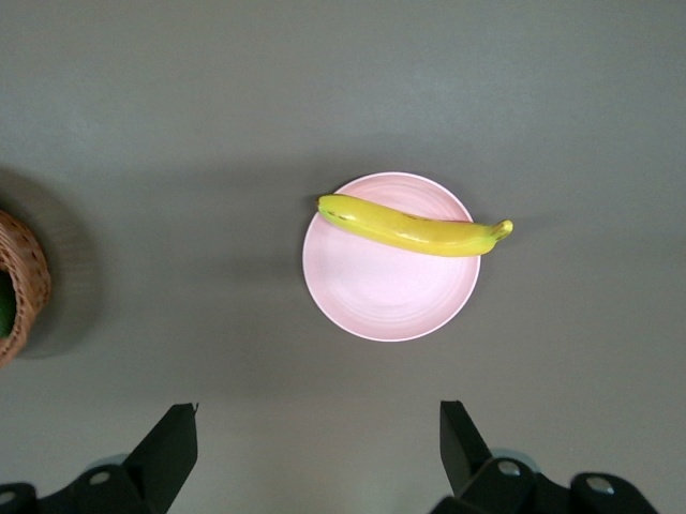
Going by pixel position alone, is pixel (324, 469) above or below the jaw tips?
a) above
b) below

b

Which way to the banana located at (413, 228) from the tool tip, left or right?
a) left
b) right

b

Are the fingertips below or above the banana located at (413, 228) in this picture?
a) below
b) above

a

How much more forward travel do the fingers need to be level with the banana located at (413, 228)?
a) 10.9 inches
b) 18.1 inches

a

